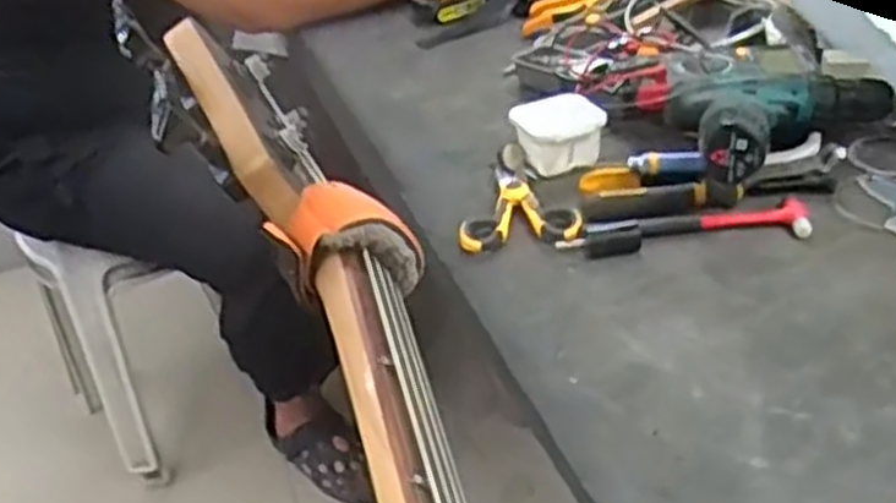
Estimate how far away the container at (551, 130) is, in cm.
85.7
